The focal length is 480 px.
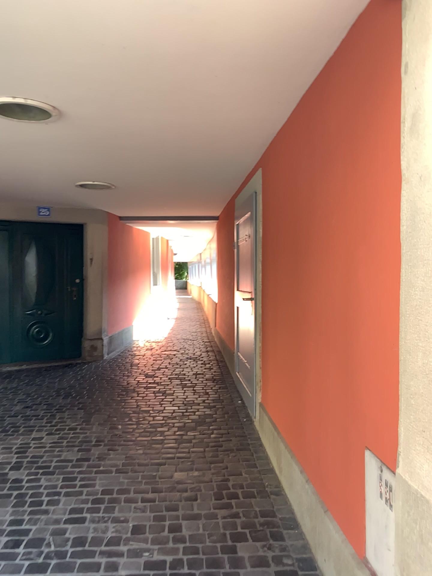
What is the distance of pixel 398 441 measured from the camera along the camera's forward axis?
51.8 inches

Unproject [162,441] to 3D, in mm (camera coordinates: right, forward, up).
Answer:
(-403, 3523, -1137)

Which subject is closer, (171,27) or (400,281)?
(400,281)

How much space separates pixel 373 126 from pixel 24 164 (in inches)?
119

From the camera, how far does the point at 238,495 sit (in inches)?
107

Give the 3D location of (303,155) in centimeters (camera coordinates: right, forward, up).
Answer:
(44, 243, 67)

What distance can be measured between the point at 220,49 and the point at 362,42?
22.1 inches

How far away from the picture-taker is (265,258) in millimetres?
3377

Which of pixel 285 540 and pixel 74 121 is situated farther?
pixel 74 121

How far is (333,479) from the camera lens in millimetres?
1966

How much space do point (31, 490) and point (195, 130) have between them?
236cm

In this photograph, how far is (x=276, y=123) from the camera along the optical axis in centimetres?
283

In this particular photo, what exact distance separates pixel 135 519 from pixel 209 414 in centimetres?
173

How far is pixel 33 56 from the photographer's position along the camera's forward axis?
1947 millimetres

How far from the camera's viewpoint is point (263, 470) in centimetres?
305

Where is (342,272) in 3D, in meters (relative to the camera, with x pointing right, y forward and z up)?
(0.50, 1.90, 0.06)

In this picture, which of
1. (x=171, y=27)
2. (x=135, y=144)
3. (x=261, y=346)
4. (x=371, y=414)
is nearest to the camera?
(x=371, y=414)

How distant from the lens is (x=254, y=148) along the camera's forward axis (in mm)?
3404

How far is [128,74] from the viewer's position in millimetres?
2131

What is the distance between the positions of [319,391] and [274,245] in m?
1.22

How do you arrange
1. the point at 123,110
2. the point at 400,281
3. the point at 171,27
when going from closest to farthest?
the point at 400,281, the point at 171,27, the point at 123,110

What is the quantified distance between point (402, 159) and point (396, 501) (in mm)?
943

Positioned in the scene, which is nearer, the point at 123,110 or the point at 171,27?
the point at 171,27
